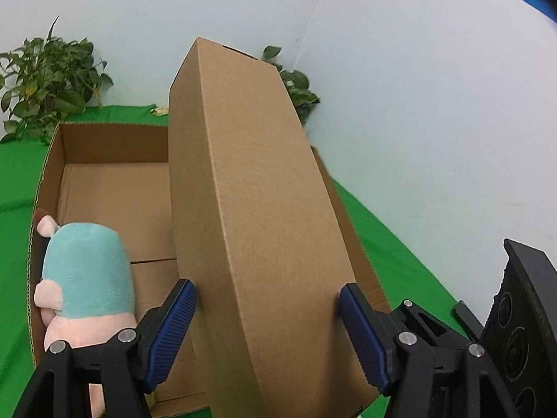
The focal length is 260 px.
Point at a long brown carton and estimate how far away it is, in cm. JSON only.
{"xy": [260, 245], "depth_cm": 10.8}
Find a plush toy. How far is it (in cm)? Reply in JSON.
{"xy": [83, 296], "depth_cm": 15.8}
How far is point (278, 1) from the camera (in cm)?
85.2
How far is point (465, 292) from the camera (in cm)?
52.5
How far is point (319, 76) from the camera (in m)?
0.958
